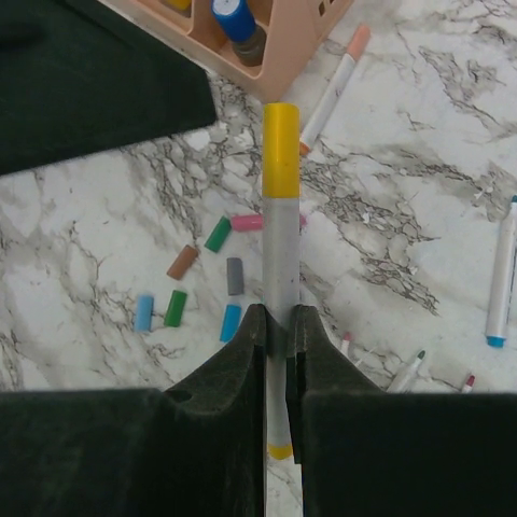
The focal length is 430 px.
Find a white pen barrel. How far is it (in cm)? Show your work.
Position in the image: (315, 126)
Opposite edges: (305, 143), (352, 57)
Apparent size = sqrt((352 - 305)^2 + (143 - 57)^2) = 98 px
Actual size: about 8.5 cm
Depth = focal length * actual size / apparent size = 430 * 8.5 / 98 = 37.3 cm
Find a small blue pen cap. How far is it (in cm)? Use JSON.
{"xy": [233, 311], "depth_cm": 34.7}
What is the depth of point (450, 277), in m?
0.317
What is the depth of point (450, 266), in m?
0.318
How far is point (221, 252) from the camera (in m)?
0.364
